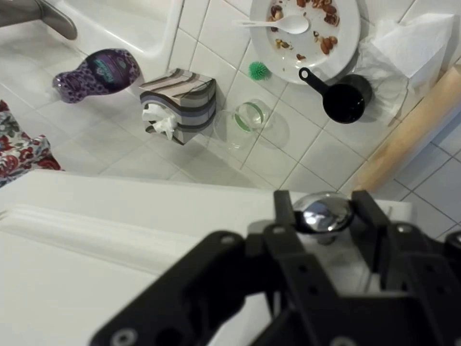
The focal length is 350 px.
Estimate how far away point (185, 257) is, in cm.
11.0
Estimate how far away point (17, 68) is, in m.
0.875
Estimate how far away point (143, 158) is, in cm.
84.5
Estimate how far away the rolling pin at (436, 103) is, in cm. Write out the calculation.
Physical span ≈ 5.6 cm
Edge pixels: (427, 94), (452, 119)
Span in the image = sqrt((452 - 427)^2 + (119 - 94)^2) = 35 px
Depth = focal length * physical span / span in the image = 350 * 5.6 / 35 = 56.0 cm
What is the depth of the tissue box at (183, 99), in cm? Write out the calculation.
Physical span ≈ 14.9 cm
Edge pixels: (162, 76), (208, 125)
Span in the image = sqrt((208 - 162)^2 + (125 - 76)^2) = 67 px
Depth = focal length * physical span / span in the image = 350 * 14.9 / 67 = 77.8 cm
